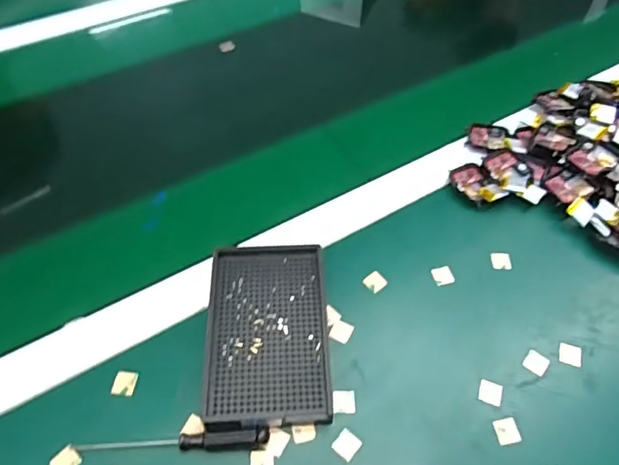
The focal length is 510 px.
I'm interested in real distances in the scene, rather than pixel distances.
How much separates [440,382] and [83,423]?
258 mm

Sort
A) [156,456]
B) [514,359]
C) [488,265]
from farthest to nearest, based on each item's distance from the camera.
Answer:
[488,265], [514,359], [156,456]

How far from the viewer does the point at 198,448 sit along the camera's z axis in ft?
1.183

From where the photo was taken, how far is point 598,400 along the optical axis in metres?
0.384

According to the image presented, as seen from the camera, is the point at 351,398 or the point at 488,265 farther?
the point at 488,265

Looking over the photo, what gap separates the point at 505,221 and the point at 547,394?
0.156 metres

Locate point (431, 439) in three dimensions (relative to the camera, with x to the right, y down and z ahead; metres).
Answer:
(0.087, 0.144, 0.366)

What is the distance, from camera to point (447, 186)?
0.488m

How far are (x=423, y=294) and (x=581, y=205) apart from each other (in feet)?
0.558

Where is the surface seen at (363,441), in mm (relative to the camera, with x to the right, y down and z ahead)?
(39, 144, 365)

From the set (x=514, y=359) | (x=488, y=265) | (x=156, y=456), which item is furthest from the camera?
(x=488, y=265)

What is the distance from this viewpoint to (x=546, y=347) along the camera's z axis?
1.325 ft

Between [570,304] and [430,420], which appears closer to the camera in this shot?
[430,420]

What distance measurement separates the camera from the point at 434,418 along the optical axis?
0.375m

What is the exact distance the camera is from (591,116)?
19.67 inches

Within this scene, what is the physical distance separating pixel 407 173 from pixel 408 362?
193 mm

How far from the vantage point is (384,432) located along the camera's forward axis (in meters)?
0.369

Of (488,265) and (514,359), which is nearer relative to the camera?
(514,359)

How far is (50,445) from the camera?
363 mm

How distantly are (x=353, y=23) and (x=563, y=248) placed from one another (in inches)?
24.03

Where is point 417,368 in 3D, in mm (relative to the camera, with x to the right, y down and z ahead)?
(84, 103, 396)

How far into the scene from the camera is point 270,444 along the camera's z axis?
0.364 m

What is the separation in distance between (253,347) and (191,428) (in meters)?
0.068
